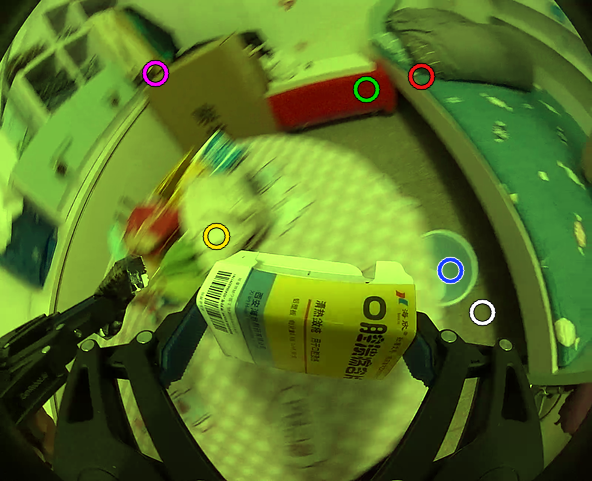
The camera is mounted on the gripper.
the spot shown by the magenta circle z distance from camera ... 82.3 centimeters
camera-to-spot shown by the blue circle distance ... 70.9 centimeters
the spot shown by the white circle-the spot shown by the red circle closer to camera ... the spot shown by the white circle
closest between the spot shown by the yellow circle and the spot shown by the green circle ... the spot shown by the yellow circle
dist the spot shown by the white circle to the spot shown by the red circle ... 113.0 centimeters
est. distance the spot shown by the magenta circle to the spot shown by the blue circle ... 164.9 centimeters
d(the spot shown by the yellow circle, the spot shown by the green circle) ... 133.4 centimeters
